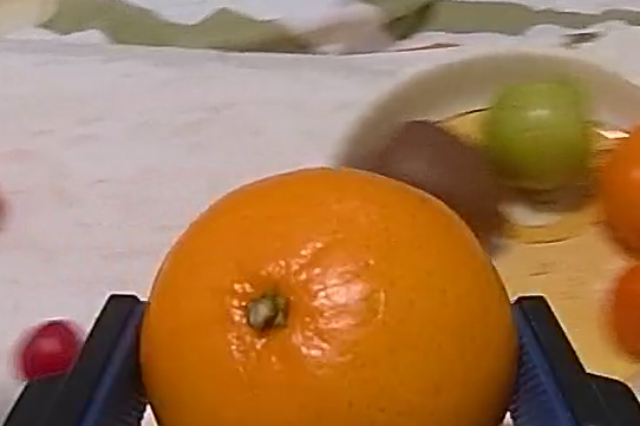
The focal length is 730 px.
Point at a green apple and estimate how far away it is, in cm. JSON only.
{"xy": [534, 130], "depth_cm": 31.2}
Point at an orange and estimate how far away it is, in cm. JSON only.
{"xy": [331, 338], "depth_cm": 8.9}
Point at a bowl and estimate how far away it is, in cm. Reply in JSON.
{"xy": [573, 263], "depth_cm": 31.0}
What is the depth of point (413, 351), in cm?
8.8
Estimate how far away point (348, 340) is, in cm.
8.8
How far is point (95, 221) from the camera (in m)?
0.36
